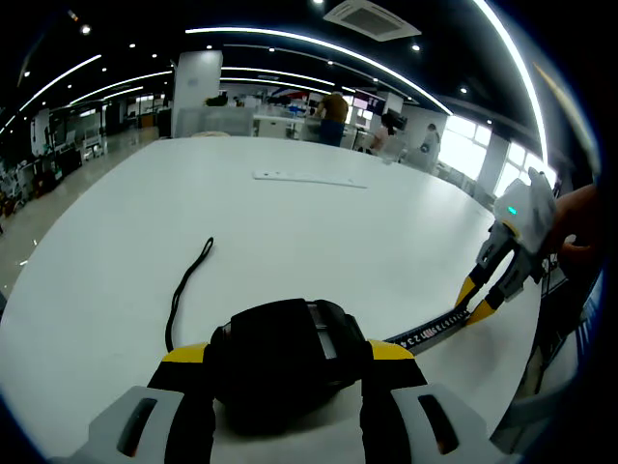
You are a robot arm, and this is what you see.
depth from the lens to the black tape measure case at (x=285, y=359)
7.0 centimetres
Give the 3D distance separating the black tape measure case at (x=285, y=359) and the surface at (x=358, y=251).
22.8 centimetres
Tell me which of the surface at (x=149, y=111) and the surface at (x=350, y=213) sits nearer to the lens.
The surface at (x=350, y=213)
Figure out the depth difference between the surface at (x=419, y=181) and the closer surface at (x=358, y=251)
57.8 centimetres
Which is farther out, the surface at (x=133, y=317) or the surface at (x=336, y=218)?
The surface at (x=336, y=218)
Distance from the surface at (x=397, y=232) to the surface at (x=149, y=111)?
652.1 centimetres
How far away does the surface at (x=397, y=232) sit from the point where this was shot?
34.6 centimetres
